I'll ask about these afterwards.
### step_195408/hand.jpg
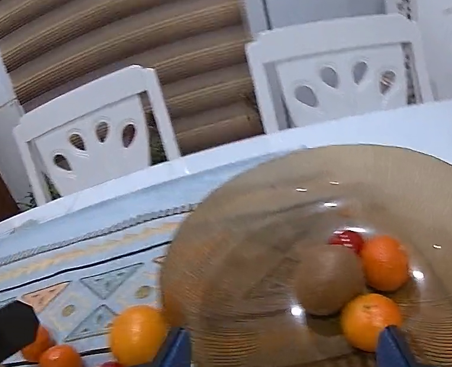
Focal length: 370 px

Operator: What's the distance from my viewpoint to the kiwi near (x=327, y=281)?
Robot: roughly 25.4 centimeters
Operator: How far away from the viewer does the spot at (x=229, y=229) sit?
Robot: roughly 34.9 centimeters
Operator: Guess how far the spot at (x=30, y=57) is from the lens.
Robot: roughly 169.2 centimeters
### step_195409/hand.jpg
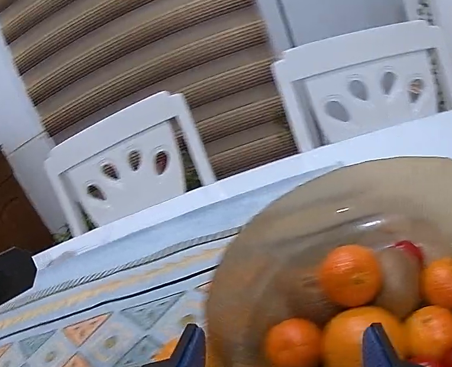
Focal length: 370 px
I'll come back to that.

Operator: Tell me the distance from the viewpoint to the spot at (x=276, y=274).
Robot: roughly 32.7 centimeters
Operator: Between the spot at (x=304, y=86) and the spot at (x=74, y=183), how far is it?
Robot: roughly 56.0 centimeters
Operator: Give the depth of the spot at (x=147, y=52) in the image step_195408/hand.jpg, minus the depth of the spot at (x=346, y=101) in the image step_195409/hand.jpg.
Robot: 105.5 centimeters
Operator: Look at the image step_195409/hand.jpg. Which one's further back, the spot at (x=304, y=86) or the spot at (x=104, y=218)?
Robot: the spot at (x=104, y=218)
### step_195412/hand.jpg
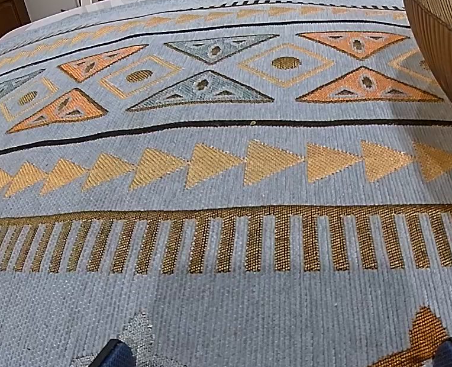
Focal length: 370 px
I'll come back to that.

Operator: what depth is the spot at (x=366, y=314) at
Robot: roughly 10.9 centimeters
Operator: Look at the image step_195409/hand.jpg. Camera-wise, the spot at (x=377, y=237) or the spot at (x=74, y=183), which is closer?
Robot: the spot at (x=377, y=237)
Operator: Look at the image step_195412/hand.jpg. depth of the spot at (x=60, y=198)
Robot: roughly 17.1 centimeters
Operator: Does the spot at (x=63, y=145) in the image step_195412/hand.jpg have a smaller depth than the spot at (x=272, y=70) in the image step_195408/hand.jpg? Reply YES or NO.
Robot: YES
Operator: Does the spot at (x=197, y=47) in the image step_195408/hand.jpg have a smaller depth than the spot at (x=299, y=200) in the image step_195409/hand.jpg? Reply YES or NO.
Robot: NO
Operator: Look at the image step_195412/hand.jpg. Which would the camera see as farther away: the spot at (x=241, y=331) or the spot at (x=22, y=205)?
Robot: the spot at (x=22, y=205)
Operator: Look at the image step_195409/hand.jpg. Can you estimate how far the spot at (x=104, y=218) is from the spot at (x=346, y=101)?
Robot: roughly 59.4 centimeters
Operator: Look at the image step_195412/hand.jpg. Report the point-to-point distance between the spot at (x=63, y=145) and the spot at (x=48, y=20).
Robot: roughly 44.5 centimeters
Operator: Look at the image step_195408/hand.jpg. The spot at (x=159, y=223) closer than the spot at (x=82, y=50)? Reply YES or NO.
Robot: YES
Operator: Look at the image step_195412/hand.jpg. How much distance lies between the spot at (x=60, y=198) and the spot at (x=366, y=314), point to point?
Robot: roughly 14.9 centimeters
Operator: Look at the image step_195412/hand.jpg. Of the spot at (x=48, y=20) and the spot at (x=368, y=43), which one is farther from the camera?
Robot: the spot at (x=48, y=20)
